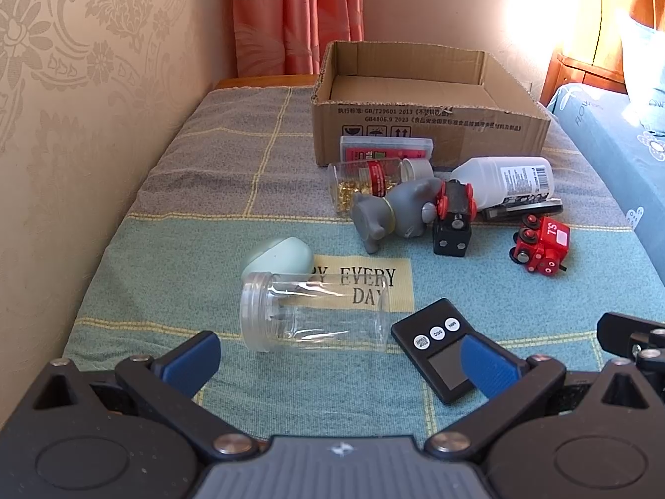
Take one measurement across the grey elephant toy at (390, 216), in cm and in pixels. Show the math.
True size ~ 6.6 cm
Edges: (354, 225), (435, 207)
Size in pixels = sqrt((435 - 354)**2 + (225 - 207)**2) = 83 px
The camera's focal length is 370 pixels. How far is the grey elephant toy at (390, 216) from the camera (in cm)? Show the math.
Depth = focal length * true size / size in pixels = 370 * 6.6 / 83 = 29.4 cm
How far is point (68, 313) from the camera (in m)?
0.26
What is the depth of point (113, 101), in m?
0.32
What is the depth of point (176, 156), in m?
0.39
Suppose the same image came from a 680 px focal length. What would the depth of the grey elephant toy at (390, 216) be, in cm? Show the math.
Depth = focal length * true size / size in pixels = 680 * 6.6 / 83 = 54.1 cm
